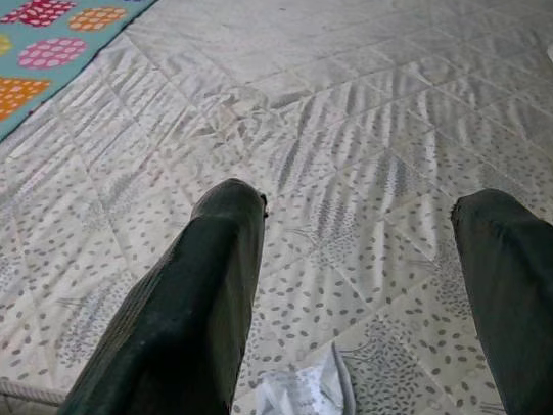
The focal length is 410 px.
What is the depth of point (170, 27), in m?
0.939
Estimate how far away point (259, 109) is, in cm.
70.4
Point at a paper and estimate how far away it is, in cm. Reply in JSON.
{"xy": [302, 404], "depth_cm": 37.5}
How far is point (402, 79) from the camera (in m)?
0.775
